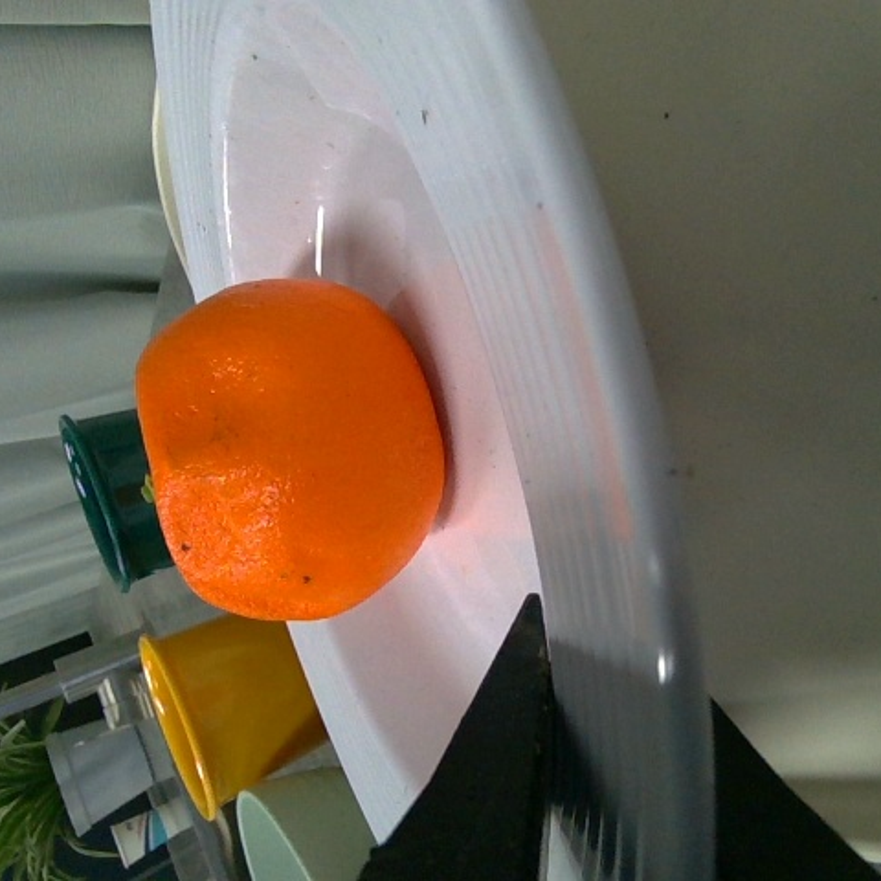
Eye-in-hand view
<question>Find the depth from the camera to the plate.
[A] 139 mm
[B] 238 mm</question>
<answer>[A]</answer>
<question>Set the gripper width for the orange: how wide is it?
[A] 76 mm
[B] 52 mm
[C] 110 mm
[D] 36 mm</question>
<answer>[B]</answer>
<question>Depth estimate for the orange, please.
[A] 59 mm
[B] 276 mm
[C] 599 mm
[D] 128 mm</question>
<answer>[D]</answer>
